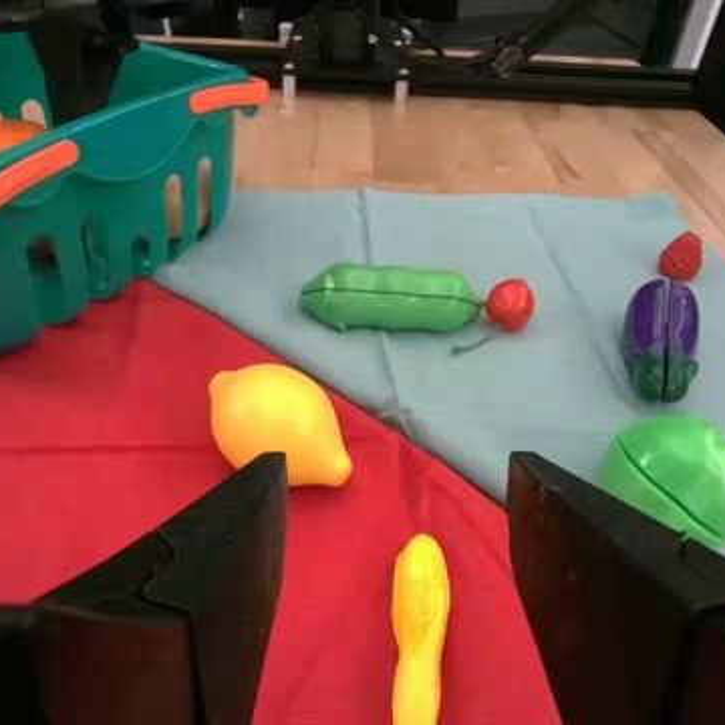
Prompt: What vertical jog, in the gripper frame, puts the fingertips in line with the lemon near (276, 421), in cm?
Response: 4.1 centimetres down

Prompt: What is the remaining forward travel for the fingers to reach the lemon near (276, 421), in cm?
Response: Roughly 11.4 centimetres

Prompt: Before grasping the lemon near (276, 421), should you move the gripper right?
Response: No

